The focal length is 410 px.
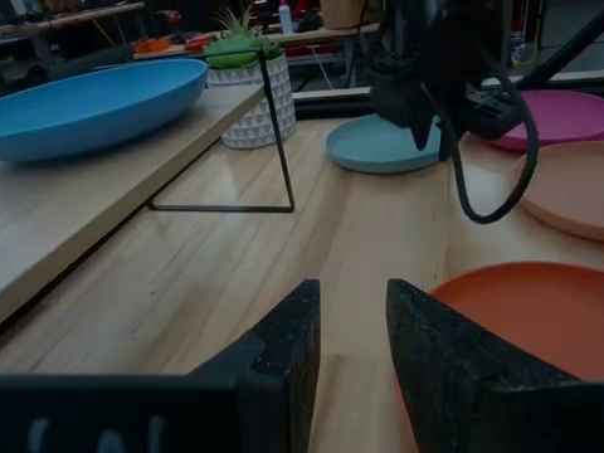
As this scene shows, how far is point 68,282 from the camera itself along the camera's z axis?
1.397ft

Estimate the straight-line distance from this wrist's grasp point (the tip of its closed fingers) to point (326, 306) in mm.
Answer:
228

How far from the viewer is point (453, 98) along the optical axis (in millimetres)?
395

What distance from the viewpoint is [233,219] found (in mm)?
481

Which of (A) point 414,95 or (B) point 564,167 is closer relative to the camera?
(A) point 414,95

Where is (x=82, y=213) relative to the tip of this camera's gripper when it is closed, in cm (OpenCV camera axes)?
(-13.3, -2.7, 11.4)

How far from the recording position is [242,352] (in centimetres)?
6.7

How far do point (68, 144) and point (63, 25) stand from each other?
340.3 centimetres

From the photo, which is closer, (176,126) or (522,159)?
(176,126)

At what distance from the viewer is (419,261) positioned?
1.182ft

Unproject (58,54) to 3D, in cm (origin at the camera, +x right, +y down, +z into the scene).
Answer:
(-185.3, -131.0, 318.8)

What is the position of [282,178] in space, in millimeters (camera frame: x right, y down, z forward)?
(-26, -66, 559)

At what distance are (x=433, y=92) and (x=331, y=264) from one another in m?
0.19

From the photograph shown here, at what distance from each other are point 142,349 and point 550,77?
69.4cm

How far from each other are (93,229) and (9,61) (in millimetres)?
3732

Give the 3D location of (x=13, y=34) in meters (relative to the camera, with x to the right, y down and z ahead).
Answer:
(-1.929, -1.284, 2.814)

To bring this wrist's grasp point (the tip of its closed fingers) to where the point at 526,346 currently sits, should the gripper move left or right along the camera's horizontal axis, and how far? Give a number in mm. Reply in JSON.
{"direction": "right", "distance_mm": 133}

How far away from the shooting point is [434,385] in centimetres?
7.2

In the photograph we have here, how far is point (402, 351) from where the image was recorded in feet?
0.29

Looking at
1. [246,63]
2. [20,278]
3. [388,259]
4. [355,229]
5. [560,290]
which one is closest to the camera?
[20,278]

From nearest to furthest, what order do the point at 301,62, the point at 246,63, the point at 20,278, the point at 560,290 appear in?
the point at 20,278, the point at 560,290, the point at 246,63, the point at 301,62

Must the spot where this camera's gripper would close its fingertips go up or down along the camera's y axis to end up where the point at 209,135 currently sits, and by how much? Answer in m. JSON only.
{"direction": "up", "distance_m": 0.090}

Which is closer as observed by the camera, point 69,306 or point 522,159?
point 69,306

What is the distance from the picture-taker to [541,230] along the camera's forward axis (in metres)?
0.37

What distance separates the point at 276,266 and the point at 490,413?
34.2 centimetres

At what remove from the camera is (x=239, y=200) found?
520 millimetres
